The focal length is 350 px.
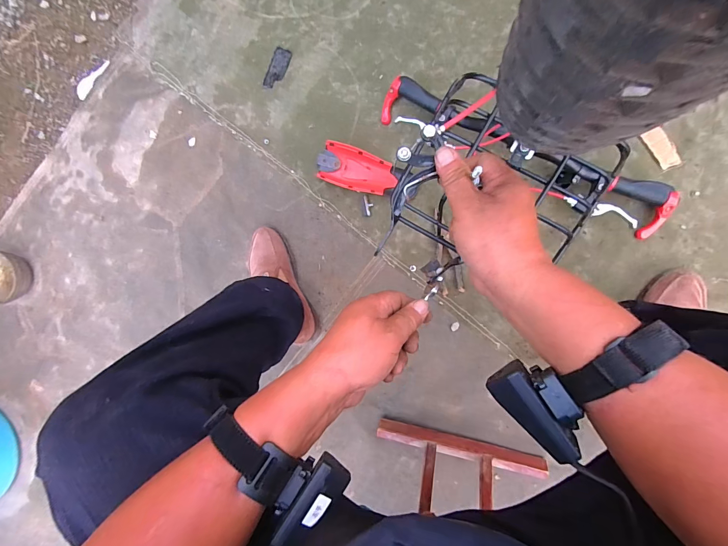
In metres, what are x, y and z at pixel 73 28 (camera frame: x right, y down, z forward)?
(-0.674, -0.567, 0.822)

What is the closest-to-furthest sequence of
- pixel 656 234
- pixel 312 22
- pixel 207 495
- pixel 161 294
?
pixel 207 495, pixel 656 234, pixel 312 22, pixel 161 294

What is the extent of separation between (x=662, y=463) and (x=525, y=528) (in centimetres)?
20.5

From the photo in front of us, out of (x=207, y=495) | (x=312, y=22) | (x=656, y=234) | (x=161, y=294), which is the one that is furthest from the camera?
(x=161, y=294)

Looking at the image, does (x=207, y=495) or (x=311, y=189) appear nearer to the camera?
(x=207, y=495)

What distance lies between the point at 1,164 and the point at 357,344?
110.8 cm

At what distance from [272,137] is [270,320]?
0.41 metres

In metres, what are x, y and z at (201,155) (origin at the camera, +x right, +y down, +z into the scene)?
(-0.362, -0.262, 0.789)

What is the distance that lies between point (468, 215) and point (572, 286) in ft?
0.29

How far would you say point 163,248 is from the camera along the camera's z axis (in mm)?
814

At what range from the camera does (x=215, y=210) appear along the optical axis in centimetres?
78.7

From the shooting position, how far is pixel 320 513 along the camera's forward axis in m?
0.28

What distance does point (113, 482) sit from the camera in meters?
0.28

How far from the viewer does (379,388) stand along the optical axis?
72.2cm

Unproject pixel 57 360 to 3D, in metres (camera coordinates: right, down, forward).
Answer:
(-0.761, 0.218, 0.881)

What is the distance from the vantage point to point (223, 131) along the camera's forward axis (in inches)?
30.40

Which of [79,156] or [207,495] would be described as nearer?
[207,495]

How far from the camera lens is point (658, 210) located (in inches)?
23.60

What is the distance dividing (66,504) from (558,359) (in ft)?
1.30

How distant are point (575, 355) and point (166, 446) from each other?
0.32 m

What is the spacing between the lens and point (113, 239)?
2.725 ft

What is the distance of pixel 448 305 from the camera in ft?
2.26
